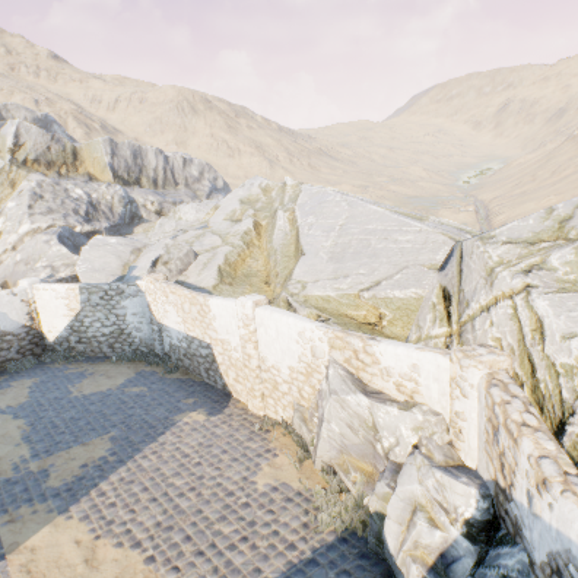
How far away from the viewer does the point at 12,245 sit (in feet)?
85.9

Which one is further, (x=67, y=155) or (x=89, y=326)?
(x=67, y=155)

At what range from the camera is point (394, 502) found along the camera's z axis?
7.13m

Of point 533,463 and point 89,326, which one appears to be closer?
point 533,463

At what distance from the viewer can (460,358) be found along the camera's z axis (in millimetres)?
7327

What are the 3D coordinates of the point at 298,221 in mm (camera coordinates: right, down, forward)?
(379, -2778, 19540)

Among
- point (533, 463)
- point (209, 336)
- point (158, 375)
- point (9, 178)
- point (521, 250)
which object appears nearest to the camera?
point (533, 463)

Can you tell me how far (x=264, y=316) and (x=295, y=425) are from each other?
280 cm

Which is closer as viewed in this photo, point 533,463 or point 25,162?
point 533,463

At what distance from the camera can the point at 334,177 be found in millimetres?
79432

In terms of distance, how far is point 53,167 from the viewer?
37075 millimetres

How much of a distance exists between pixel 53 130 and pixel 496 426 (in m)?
60.1

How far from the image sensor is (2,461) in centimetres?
1145

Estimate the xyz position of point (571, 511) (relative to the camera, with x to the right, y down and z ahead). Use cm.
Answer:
(261, 206, 428)

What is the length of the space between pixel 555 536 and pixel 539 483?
515 millimetres

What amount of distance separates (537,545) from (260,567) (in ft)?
14.6

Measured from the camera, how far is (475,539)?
6298mm

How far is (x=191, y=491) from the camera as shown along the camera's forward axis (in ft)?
31.7

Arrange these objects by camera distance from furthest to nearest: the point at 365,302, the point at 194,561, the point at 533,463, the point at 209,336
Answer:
the point at 209,336
the point at 365,302
the point at 194,561
the point at 533,463

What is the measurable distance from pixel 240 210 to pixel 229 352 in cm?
1287

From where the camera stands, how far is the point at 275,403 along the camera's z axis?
12.2m

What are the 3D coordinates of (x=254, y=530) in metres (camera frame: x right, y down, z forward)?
(-0.63, 4.44, 8.38)

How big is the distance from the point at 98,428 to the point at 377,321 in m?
8.23
